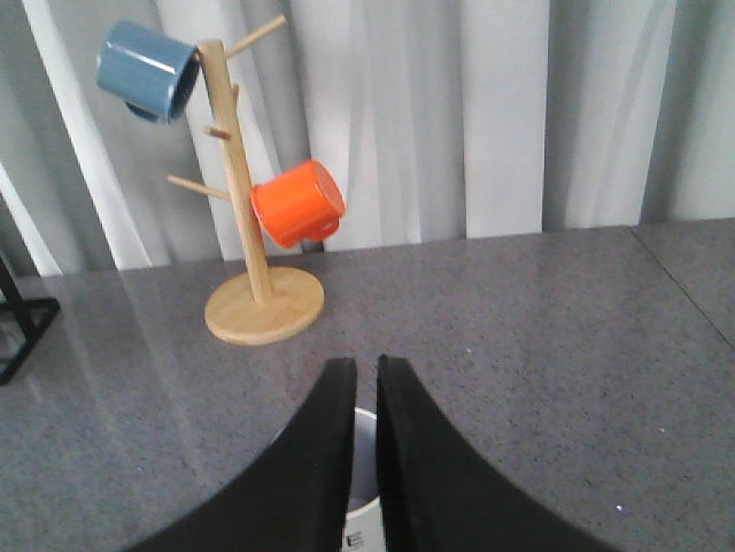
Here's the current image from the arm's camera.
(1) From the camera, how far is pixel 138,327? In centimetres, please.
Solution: 62.5
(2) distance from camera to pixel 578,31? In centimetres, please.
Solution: 59.7
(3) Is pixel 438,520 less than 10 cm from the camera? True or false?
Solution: true
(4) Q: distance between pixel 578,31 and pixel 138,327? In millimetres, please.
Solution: 566
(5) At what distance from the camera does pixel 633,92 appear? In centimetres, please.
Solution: 61.3
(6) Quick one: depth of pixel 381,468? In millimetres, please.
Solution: 104
